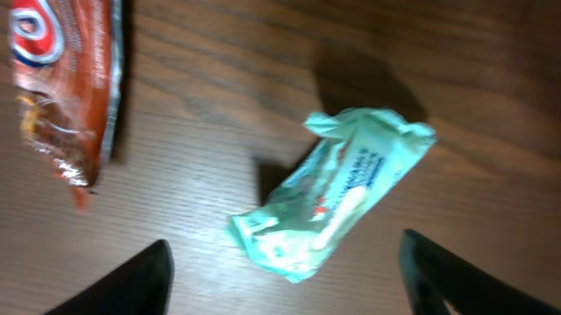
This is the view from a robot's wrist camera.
Input: How far is the green packet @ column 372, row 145 in front of your fingers, counting only the direction they point?
Output: 2.2in
Input: What is the two-direction offset between the gripper axis and the green packet?
Output: 1.8in right, 0.7in up
